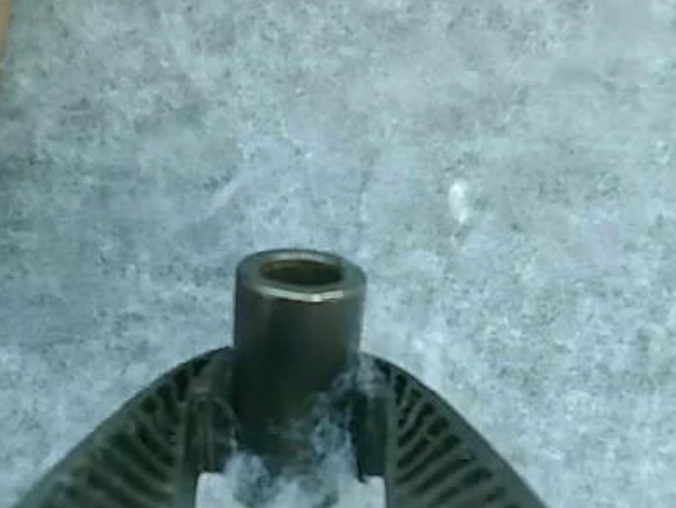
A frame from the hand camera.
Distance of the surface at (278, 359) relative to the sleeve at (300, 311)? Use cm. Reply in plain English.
A straight line from the sleeve at (300, 311) to the surface at (278, 359) would be 0.8 cm long.

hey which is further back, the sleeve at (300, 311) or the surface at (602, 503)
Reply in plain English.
Given the sleeve at (300, 311) and the surface at (602, 503), the farther one from the lens is the surface at (602, 503).

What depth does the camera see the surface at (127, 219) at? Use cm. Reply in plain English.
The distance between the lens and the surface at (127, 219) is 17.8 cm.

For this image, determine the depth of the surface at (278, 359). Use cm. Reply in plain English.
The scene depth at the surface at (278, 359) is 11.0 cm.

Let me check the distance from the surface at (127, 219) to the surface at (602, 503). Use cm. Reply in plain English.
The surface at (127, 219) and the surface at (602, 503) sit about 12.4 cm from each other.

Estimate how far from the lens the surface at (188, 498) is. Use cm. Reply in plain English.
The distance from the camera to the surface at (188, 498) is 9.9 cm.

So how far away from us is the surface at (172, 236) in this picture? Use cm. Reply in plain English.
Along the camera's viewing axis, the surface at (172, 236) is 17.8 cm out.

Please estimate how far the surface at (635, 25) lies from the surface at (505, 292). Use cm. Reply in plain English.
The distance of the surface at (635, 25) from the surface at (505, 292) is about 7.1 cm.

